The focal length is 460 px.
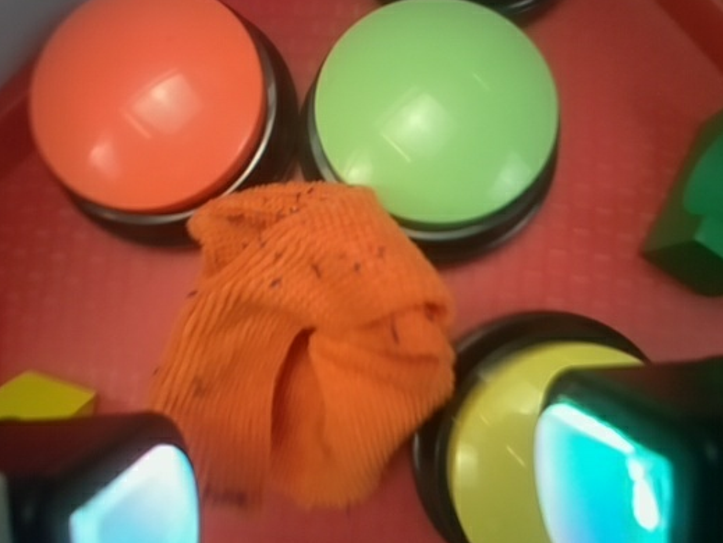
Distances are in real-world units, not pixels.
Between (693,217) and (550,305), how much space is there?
5.2 cm

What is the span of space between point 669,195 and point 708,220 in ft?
0.10

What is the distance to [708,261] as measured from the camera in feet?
0.44

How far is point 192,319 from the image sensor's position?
12.0 cm

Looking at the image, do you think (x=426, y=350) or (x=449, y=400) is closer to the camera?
(x=426, y=350)

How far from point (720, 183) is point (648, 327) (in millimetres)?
55

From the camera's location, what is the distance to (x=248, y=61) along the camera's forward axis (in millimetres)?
134

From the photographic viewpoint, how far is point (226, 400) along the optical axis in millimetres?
123

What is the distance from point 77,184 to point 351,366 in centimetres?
9.4

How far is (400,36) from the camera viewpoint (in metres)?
0.13

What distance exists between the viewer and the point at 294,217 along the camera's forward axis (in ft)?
0.37

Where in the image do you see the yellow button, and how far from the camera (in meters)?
(514, 471), 0.120 meters

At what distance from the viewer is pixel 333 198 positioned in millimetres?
116

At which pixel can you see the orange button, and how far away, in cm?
(148, 81), 13.0 cm

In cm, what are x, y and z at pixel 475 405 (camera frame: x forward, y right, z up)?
(12.3, 3.1, -3.7)

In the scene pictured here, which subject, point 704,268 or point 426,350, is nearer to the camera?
point 426,350

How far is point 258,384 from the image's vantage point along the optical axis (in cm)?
13.1

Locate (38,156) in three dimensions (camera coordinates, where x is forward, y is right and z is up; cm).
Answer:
(17.1, -12.4, 4.4)
